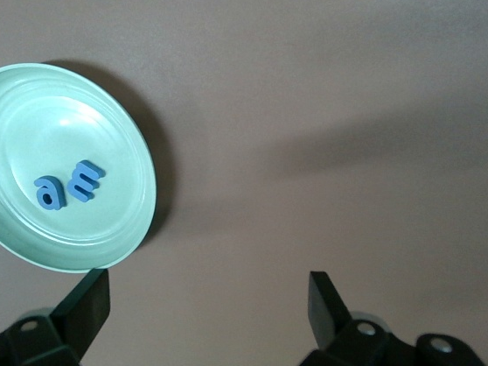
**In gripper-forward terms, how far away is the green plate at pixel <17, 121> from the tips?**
around 0.157 meters

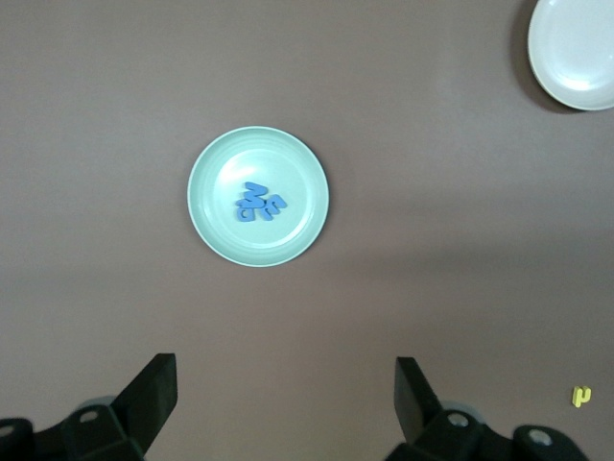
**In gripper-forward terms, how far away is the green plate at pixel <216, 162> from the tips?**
around 0.383 meters

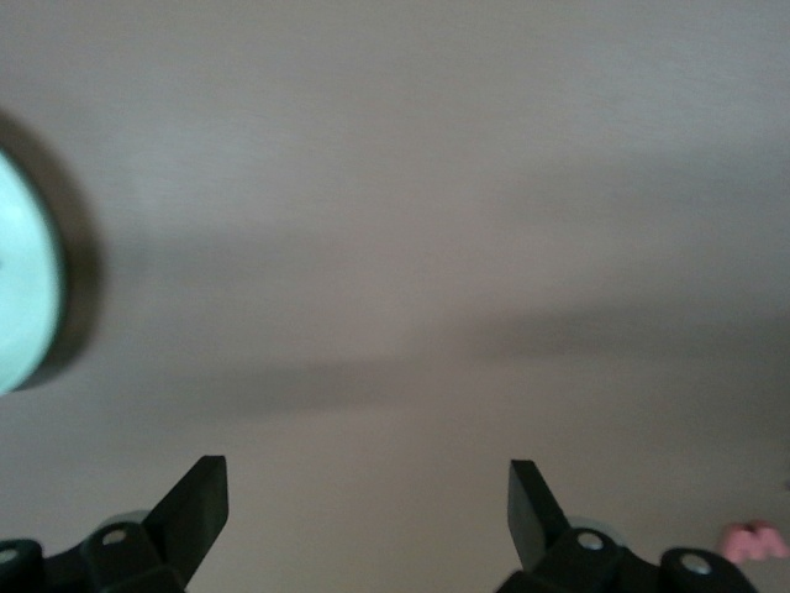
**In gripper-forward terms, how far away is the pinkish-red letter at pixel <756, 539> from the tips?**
around 0.140 meters

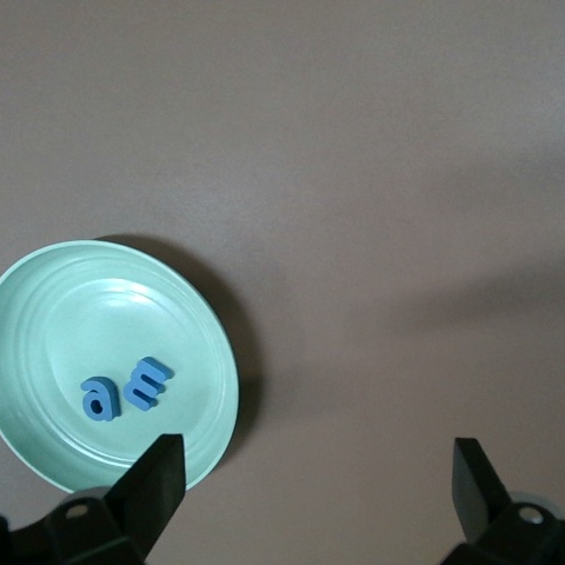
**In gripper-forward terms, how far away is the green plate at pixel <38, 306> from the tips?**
around 0.175 meters

